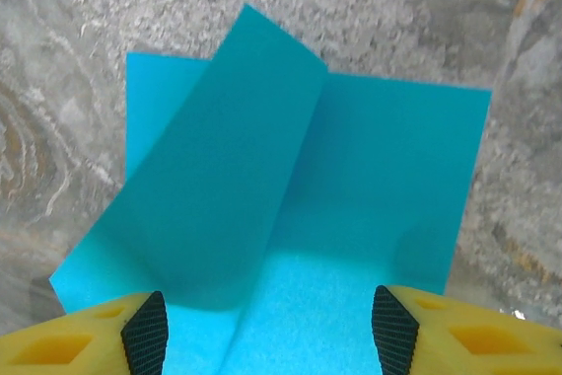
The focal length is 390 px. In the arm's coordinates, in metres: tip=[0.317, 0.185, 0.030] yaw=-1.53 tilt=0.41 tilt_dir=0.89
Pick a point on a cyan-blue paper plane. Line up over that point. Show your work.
Cyan-blue paper plane: at (293, 186)
Spot straight below the gripper: (286, 276)
Gap right in the image ≈ 0.002 m
Gap up in the image ≈ 0.027 m
Image right, in the arm's axes = (cos(yaw), sin(yaw)) = (cos(-1.53), sin(-1.53)) = (0.041, -0.999)
Image up, in the arm's axes = (-sin(yaw), cos(yaw)) = (0.999, 0.041)
Move = gap right × image right + gap up × image up = 0.002 × (0.041, -0.999) + 0.027 × (0.999, 0.041) = (0.027, -0.001) m
Goal = tip + move = (0.317, 0.185) + (0.027, -0.001) = (0.344, 0.184) m
Distance to move = √(0.027² + (-0.001)²) = 0.027 m
Lined up before the move (within 0.02 m)? 0.027 ≥ 0.02, so no
